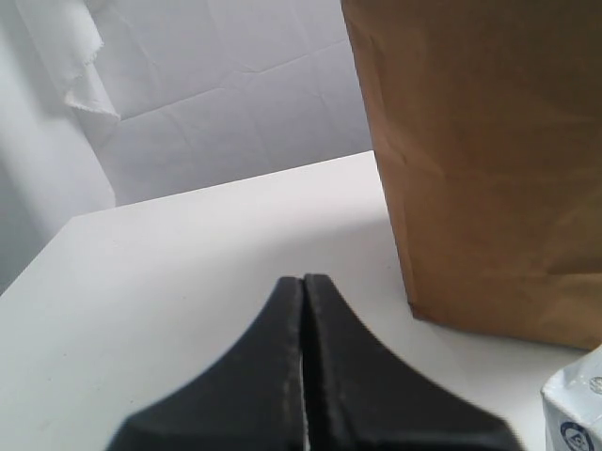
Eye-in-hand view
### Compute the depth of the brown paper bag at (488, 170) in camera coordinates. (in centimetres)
25.3 cm.

